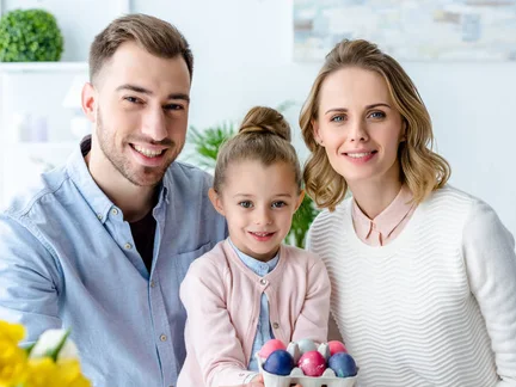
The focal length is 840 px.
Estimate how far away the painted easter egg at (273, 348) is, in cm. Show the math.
Opposite edges: (258, 355), (284, 344)
Actual span ≈ 5.9 cm
Span in pixels = √((284 − 258)² + (355 − 344)²) = 28 px
Distance = focal length × actual span / span in pixels = 840 × 5.9 / 28 = 177.0 cm
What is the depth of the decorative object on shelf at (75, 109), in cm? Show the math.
Opposite edges: (75, 76), (80, 138)
Actual span ≈ 31.7 cm
Span in pixels = √((80 − 75)² + (138 − 76)²) = 62 px
Distance = focal length × actual span / span in pixels = 840 × 31.7 / 62 = 429.5 cm
